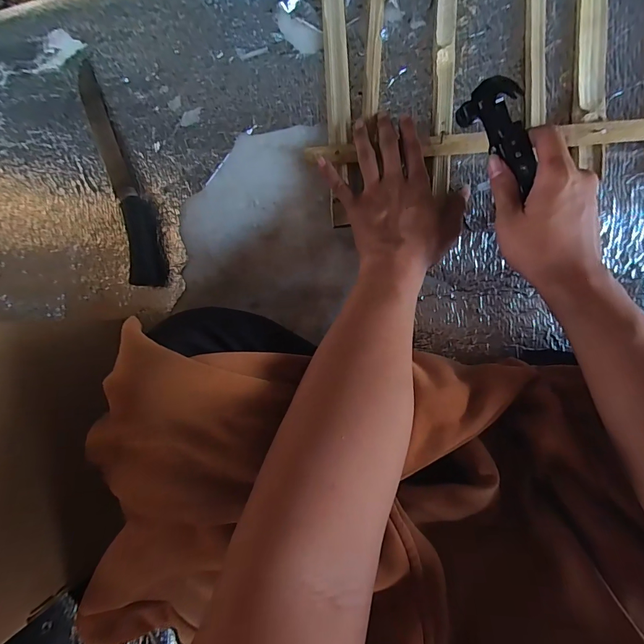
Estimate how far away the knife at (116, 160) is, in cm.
43.7
